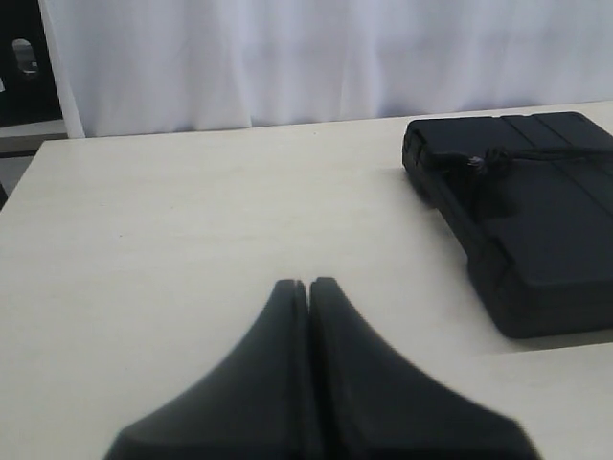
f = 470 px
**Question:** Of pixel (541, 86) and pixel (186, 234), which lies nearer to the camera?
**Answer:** pixel (186, 234)

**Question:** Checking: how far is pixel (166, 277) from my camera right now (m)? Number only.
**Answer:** 0.412

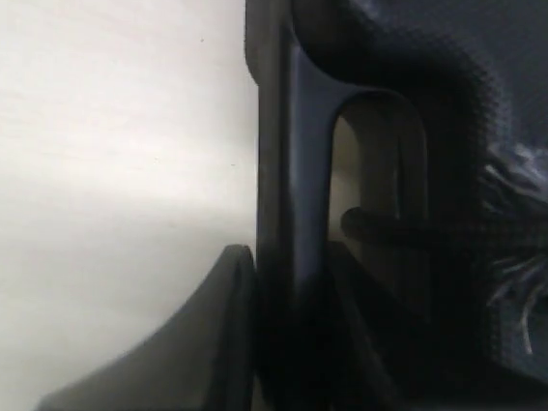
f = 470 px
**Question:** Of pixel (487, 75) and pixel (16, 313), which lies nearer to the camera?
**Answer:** pixel (487, 75)

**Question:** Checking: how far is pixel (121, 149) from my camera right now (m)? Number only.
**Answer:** 0.202

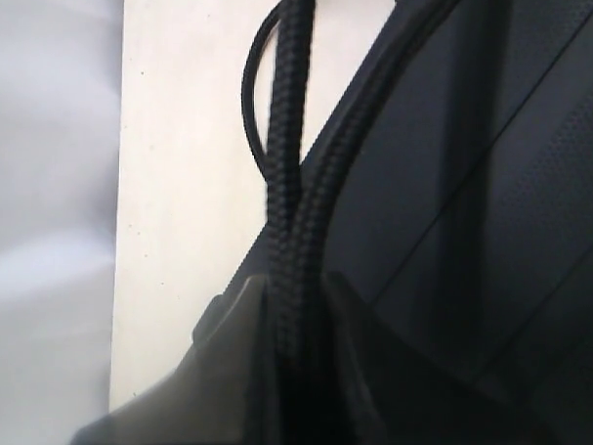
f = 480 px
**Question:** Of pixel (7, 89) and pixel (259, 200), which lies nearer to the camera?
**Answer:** pixel (259, 200)

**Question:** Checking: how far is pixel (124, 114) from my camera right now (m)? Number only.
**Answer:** 0.413

